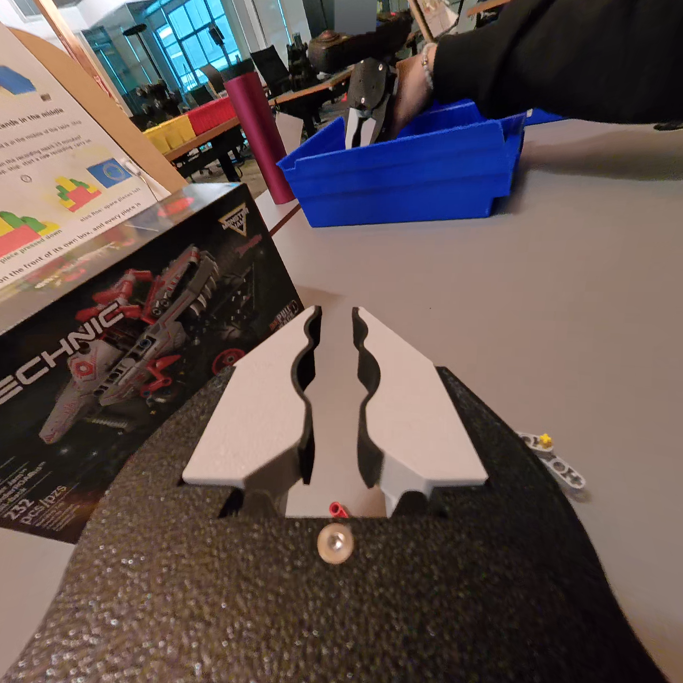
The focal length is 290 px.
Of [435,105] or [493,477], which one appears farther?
[435,105]

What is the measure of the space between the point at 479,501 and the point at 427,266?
298 millimetres

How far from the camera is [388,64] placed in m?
0.36

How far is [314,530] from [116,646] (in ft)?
0.10

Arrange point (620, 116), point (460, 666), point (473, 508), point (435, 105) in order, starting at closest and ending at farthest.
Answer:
point (460, 666) → point (473, 508) → point (620, 116) → point (435, 105)

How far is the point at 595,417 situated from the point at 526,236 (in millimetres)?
211

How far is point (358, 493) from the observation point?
0.609 feet

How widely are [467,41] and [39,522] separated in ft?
1.91

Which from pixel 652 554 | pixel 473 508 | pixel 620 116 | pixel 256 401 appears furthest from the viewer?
pixel 620 116

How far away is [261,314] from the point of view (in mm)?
278

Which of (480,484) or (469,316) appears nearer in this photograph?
(480,484)

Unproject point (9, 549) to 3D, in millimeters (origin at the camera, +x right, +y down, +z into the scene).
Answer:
(-258, 162, 225)

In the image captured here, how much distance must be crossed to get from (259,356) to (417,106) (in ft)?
1.48

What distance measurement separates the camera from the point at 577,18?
281 mm

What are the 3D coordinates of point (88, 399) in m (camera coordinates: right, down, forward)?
(-0.163, 0.038, 0.188)

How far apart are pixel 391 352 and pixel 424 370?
0.01 m

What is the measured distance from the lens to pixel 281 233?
0.51m

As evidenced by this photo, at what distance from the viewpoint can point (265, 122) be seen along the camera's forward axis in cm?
51.9

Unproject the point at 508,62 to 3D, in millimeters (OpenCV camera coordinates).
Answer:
(180, -301, 322)

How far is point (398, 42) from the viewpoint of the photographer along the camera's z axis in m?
0.35

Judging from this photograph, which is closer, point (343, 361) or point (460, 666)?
point (460, 666)

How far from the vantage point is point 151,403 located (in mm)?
220

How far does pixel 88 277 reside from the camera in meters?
0.18
